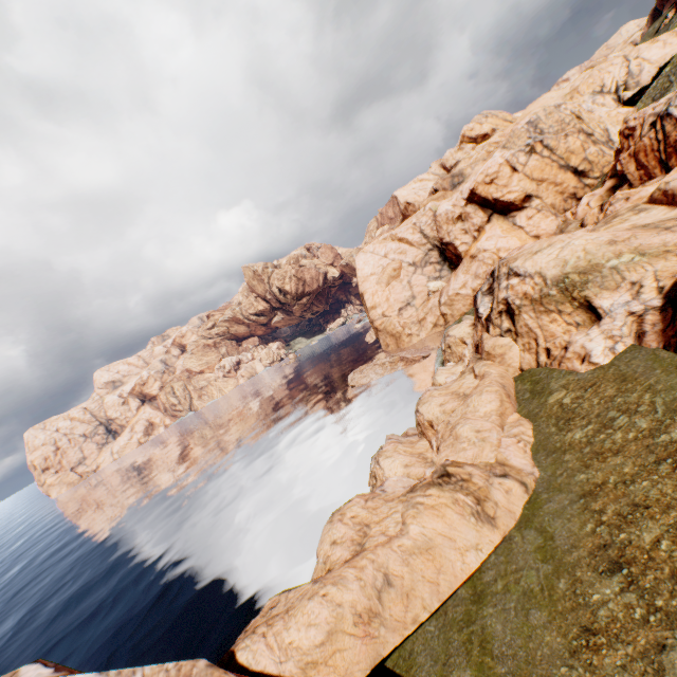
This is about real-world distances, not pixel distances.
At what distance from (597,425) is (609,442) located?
1.27 m

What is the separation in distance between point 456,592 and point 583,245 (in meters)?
20.8

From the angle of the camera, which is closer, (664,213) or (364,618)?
(364,618)

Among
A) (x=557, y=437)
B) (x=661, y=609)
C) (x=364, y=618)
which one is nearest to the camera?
(x=661, y=609)

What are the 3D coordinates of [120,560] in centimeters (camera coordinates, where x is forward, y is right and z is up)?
(3681, -2376, -2410)

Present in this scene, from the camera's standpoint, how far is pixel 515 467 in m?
15.6

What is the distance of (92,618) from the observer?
28.3 m

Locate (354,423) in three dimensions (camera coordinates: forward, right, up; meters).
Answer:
(38.00, 1.84, -9.56)

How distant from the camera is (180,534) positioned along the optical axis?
34.6m

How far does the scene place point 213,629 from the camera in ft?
64.9

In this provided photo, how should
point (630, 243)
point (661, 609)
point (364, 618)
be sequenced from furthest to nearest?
point (630, 243)
point (364, 618)
point (661, 609)

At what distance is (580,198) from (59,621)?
80.9 metres

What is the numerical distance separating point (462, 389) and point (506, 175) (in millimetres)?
45026

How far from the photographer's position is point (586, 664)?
8.65 metres

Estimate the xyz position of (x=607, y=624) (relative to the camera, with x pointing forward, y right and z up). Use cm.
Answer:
(902, 718, -763)

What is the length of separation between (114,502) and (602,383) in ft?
257

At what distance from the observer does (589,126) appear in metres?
52.8

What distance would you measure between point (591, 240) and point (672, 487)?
16203mm

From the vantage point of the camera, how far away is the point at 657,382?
14.3 m

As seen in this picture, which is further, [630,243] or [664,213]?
[664,213]

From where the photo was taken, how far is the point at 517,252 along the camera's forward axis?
2686cm

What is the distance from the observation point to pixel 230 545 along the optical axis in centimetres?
2764

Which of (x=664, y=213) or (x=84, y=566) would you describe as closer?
(x=664, y=213)
